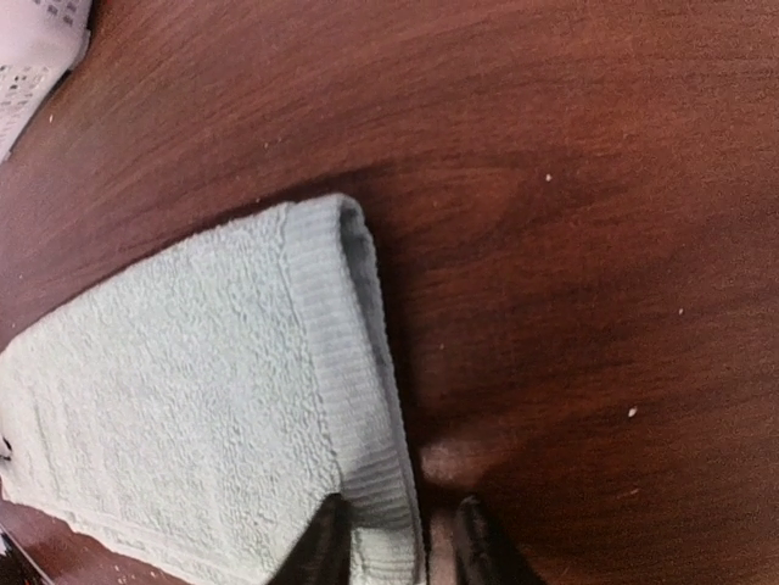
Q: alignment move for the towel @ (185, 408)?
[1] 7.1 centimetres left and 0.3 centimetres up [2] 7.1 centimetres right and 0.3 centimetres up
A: [1]
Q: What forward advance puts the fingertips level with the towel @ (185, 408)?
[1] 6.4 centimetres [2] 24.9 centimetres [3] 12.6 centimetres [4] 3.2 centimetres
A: [4]
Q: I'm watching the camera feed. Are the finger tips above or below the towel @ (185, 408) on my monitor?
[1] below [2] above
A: [1]
